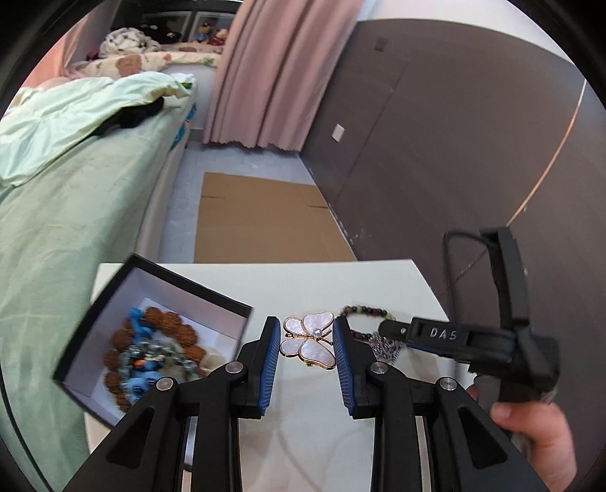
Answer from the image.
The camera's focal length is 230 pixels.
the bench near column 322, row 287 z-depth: 10 in.
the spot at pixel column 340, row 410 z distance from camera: 7 in.
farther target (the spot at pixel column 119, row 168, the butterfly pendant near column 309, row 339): The spot at pixel column 119, row 168.
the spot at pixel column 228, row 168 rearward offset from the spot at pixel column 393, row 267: 34 in.
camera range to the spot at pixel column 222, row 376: 3 in.
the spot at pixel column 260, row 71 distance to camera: 39 in.
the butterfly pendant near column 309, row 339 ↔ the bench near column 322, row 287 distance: 6 in.
